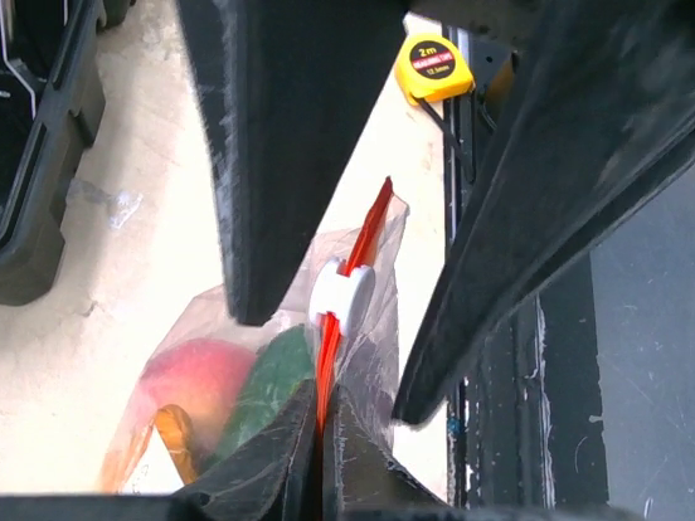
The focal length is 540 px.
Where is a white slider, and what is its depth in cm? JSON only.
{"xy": [340, 296], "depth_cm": 9.3}
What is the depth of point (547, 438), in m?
0.40
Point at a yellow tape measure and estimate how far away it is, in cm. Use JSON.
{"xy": [433, 74], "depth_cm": 45.3}
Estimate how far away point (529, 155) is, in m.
0.07
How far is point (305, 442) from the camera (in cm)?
10.0
